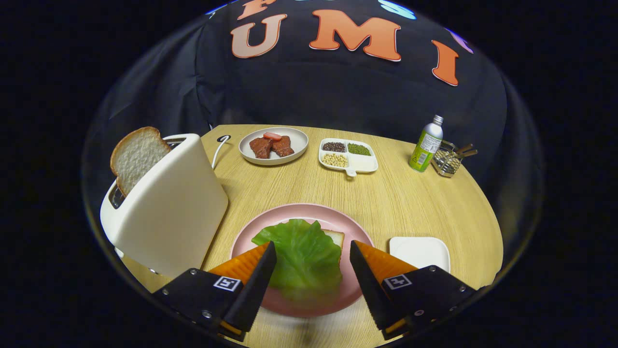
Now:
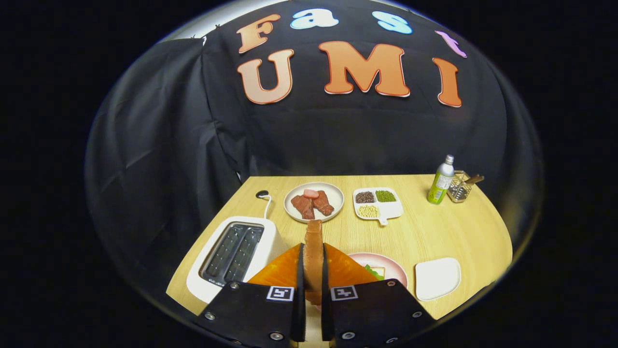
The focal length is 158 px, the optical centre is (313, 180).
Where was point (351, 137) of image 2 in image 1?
[331, 91]
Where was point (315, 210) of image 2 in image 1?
[272, 152]
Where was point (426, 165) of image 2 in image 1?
[411, 133]
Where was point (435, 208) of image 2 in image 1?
[418, 175]
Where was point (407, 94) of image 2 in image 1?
[398, 59]
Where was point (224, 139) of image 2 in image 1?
[202, 91]
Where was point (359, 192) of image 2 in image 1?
[329, 141]
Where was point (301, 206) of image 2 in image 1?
[258, 146]
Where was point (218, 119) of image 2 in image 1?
[201, 73]
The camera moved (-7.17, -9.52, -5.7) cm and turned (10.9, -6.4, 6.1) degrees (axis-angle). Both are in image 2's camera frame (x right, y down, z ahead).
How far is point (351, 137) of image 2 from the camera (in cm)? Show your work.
Same point in image 1: (331, 91)
Lens distortion: too large to triangulate
Depth: about 66.4 cm
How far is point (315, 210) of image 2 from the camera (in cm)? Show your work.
Same point in image 1: (272, 152)
Lens distortion: small
Corrected for the turn = (272, 152) rotated by (-10.9, 6.4, -6.1) degrees = (290, 186)
Parallax in x = 290 - 315 = -25 px
Pixels from centre = 290 - 313 = -23 px
Depth = (focal length * move right - pixels from centre * move ahead) / parallax = (158 * (-7.17) - (-23) * (-5.7)) / (-25) = (-1132.86 - 131.1) / (-25) = -1263.96 / (-25) = 50.6 cm
